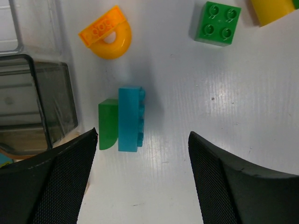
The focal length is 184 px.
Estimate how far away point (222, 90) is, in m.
0.195
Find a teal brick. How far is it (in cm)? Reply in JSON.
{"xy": [130, 119], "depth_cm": 17.4}
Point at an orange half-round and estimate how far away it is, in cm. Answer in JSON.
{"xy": [106, 38], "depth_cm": 18.5}
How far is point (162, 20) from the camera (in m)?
0.182
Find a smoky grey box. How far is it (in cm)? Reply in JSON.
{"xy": [40, 95], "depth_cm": 14.1}
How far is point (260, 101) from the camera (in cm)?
19.6
